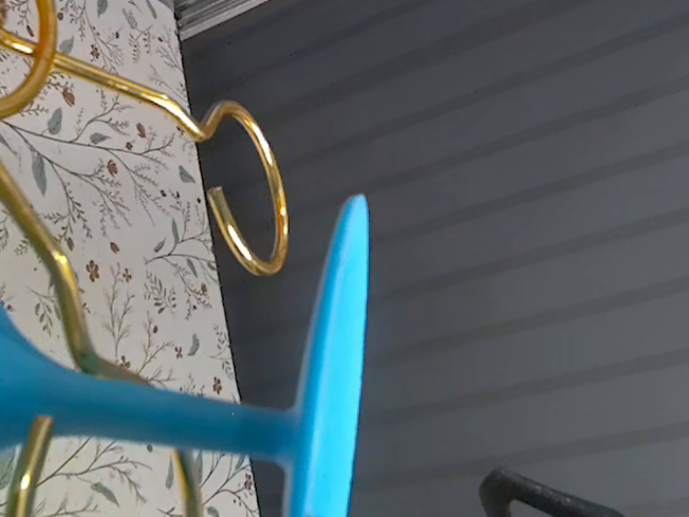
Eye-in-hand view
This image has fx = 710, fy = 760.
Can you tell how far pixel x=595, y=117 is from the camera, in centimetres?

Approximately 72.7 cm.

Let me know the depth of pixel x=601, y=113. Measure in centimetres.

I'd estimate 72.5 cm.

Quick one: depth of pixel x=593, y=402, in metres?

The depth is 0.712 m.

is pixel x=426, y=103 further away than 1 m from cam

nope

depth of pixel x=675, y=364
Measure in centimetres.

Its depth is about 69.1 cm.

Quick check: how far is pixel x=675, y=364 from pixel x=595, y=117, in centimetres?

Estimated: 22.7 cm.

